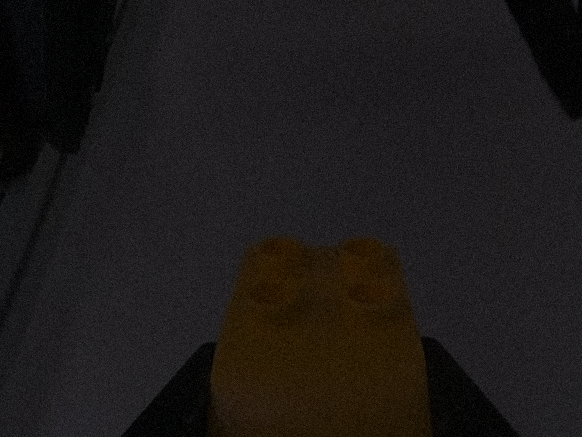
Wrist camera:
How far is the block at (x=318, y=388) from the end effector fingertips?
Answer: I estimate 22 mm.
